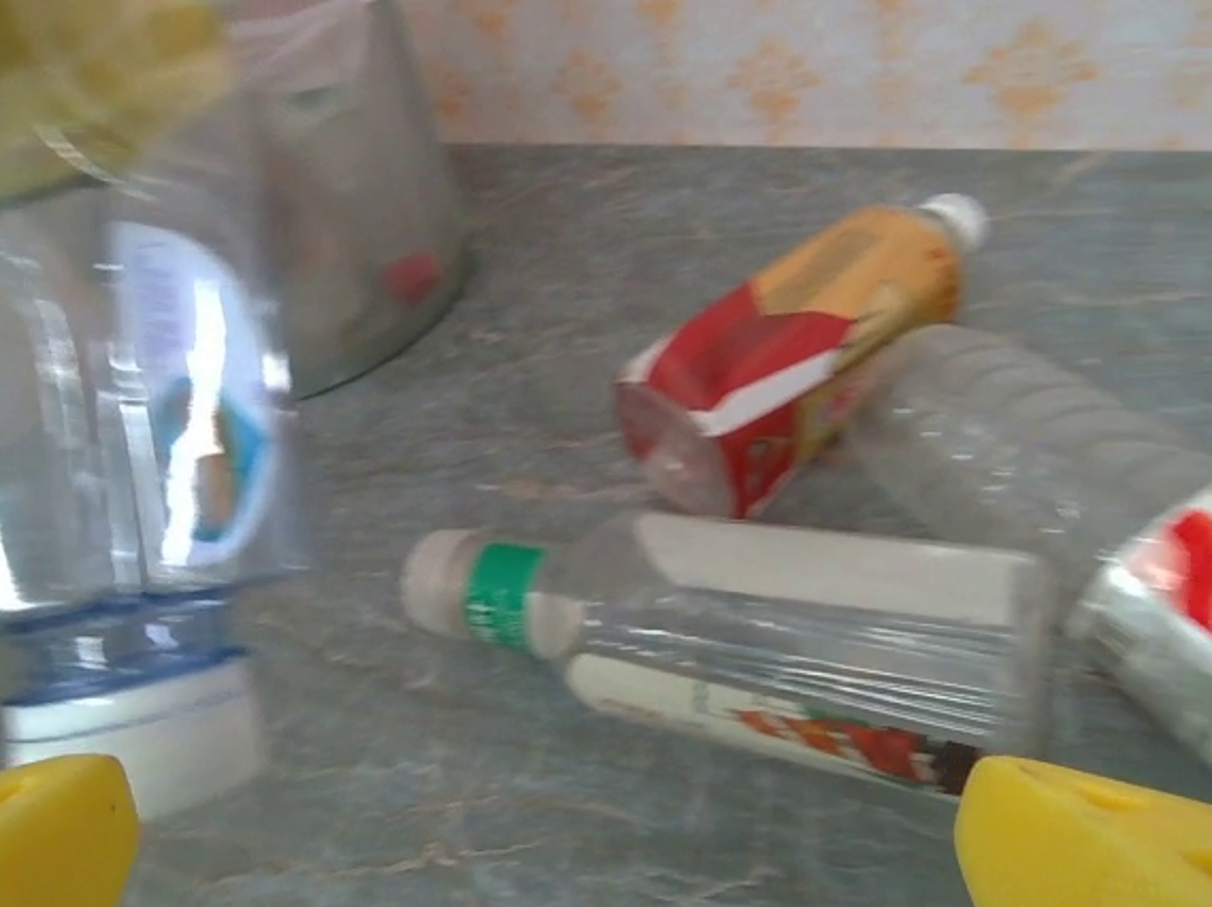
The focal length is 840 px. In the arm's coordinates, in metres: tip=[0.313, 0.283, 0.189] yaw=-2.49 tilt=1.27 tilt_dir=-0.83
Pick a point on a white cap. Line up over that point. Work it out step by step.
White cap: at (141, 729)
Spot straight below the gripper: below the picture
Offset right in the picture ≈ -0.059 m
Offset up in the picture ≈ 0.018 m
Picture right, in the arm's axes = (cos(yaw), sin(yaw)) = (cos(-2.49), sin(-2.49)) = (-0.795, -0.606)
Picture up, in the arm's axes = (-sin(yaw), cos(yaw)) = (0.606, -0.795)
Move = offset right × picture right + offset up × picture up = -0.059 × (-0.795, -0.606) + 0.018 × (0.606, -0.795) = (0.058, 0.021) m
New position = tip + move = (0.313, 0.283) + (0.058, 0.021) = (0.371, 0.304) m
Distance to move = √(0.058² + 0.021²) = 0.062 m
Lined up already (within 0.02 m)? 0.062 ≥ 0.02, so no
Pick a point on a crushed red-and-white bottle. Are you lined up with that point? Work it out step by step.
Crushed red-and-white bottle: at (1174, 597)
Spot straight below the gripper: below the picture
Offset right in the picture ≈ 0.130 m
Offset up in the picture ≈ 0.087 m
Picture right, in the arm's axes = (cos(yaw), sin(yaw)) = (cos(-2.49), sin(-2.49)) = (-0.795, -0.606)
Picture up, in the arm's axes = (-sin(yaw), cos(yaw)) = (0.606, -0.795)
Move = offset right × picture right + offset up × picture up = 0.130 × (-0.795, -0.606) + 0.087 × (0.606, -0.795) = (-0.051, -0.148) m
New position = tip + move = (0.313, 0.283) + (-0.051, -0.148) = (0.262, 0.135) m
Distance to move = √((-0.051)² + (-0.148)²) = 0.157 m
Lined up (within 0.02 m)? 0.157 ≥ 0.02, so no
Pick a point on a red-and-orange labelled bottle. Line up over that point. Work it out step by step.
Red-and-orange labelled bottle: at (791, 352)
Spot straight below the gripper: below the picture
Offset right in the picture ≈ 0.061 m
Offset up in the picture ≈ 0.207 m
Picture right, in the arm's axes = (cos(yaw), sin(yaw)) = (cos(-2.49), sin(-2.49)) = (-0.795, -0.606)
Picture up, in the arm's axes = (-sin(yaw), cos(yaw)) = (0.606, -0.795)
Move = offset right × picture right + offset up × picture up = 0.061 × (-0.795, -0.606) + 0.207 × (0.606, -0.795) = (0.077, -0.202) m
New position = tip + move = (0.313, 0.283) + (0.077, -0.202) = (0.390, 0.081) m
Distance to move = √(0.077² + (-0.202)²) = 0.216 m
Lined up already (within 0.02 m)? 0.216 ≥ 0.02, so no
